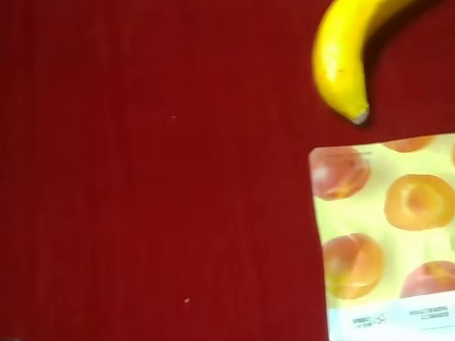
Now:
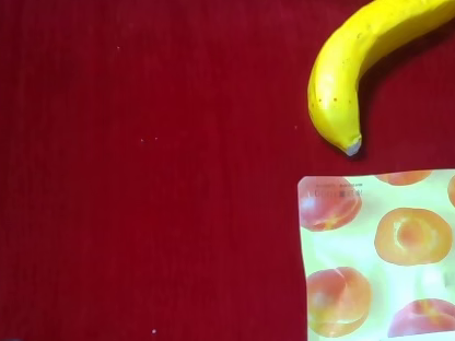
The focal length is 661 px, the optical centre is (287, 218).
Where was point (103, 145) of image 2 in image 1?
[122, 127]
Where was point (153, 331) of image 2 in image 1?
[184, 302]
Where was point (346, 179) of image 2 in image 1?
[355, 148]
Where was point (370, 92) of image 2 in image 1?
[373, 57]
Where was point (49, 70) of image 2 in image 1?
[63, 54]
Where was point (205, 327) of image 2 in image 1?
[231, 296]
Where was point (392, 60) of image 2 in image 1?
[394, 23]
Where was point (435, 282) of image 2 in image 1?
[442, 245]
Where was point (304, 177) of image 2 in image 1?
[315, 148]
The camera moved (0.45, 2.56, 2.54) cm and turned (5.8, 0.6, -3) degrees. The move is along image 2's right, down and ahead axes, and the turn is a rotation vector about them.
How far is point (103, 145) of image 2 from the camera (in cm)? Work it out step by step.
Match in image 1: (122, 127)
Lens distortion: small
Without the rotation = (122, 127) rotated by (-5.8, -0.6, 3) degrees = (119, 186)
Shift in y = 186 - 145 = 41 px
Pixels from centre = 186 - 218 = -32 px
Depth = (focal length * move down - pixels from centre * move ahead) / shift = (661 * 2.56 - (-32) * 2.54) / 41 = (1692.16 - (-81.28)) / 41 = 1773.44 / 41 = 43.3 cm
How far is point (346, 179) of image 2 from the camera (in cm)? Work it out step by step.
Match in image 1: (355, 148)
Lens distortion: small
Without the rotation = (355, 148) rotated by (-5.8, -0.6, 3) degrees = (349, 219)
Shift in y = 219 - 179 = 40 px
Pixels from centre = 219 - 218 = 1 px
Depth = (focal length * move down - pixels from centre * move ahead) / shift = (661 * 2.56 - 1 * 2.54) / 40 = (1692.16 - 2.54) / 40 = 1689.62 / 40 = 42.2 cm
